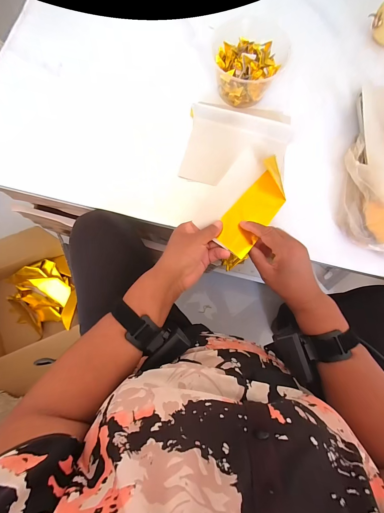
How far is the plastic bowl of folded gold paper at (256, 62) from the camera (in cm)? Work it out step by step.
Edges: (248, 16), (248, 107)
True size ≈ 17.3 cm
Apparent size = 107 - 16 = 91 px
Focal length ≈ 240 px
Distance from the camera = focal length × true size / apparent size = 240 × 17.3 / 91 = 45.6 cm
